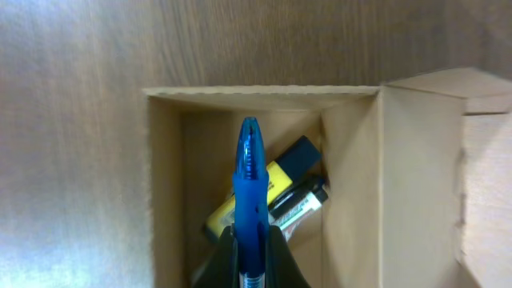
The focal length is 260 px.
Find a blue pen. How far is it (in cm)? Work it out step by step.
Location: (251, 174)
Edge pixels: (235, 202), (266, 202)
Span in pixels = 266 - 235 = 31 px
True span: about 1.0 cm
Distance = focal length * true span / span in pixels = 260 * 1.0 / 31 = 8.4 cm
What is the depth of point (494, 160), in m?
0.206
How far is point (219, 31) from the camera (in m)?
0.237
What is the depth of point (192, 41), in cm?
23.6
